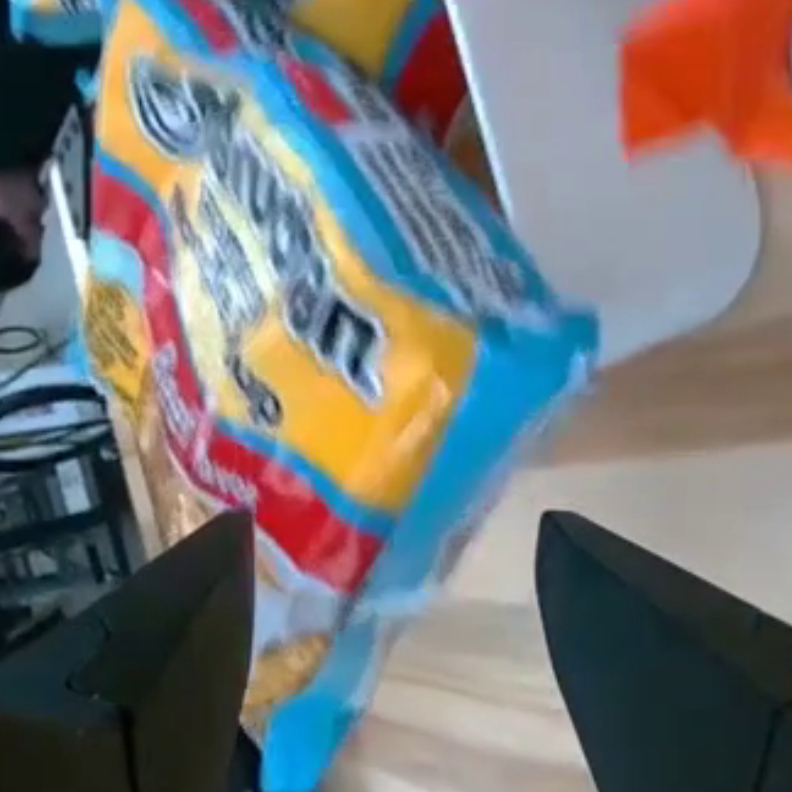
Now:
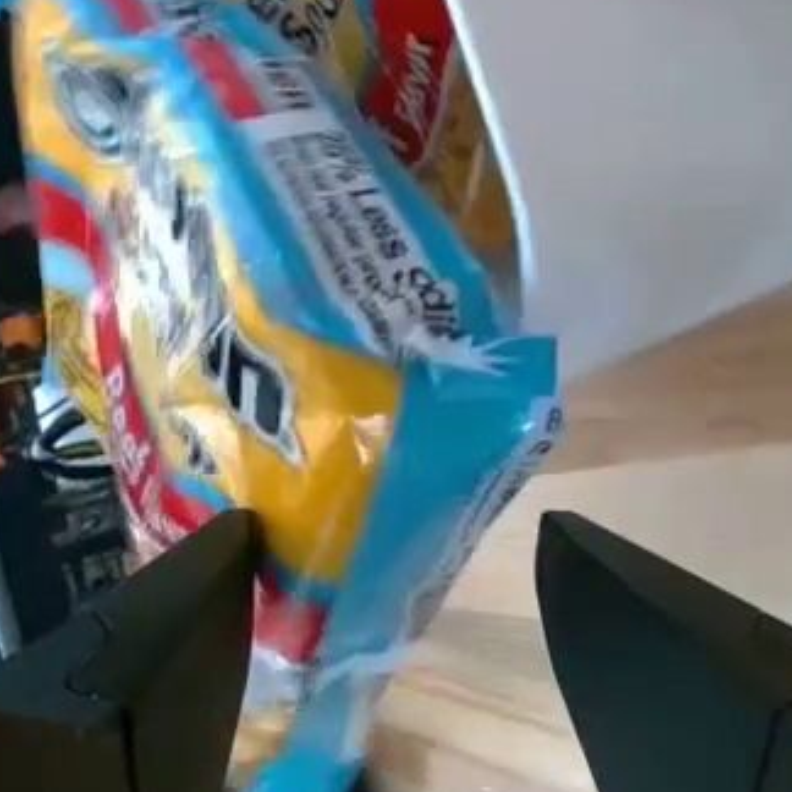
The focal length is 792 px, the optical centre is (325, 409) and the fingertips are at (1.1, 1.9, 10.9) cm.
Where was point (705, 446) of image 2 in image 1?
[637, 452]
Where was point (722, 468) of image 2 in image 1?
[654, 471]
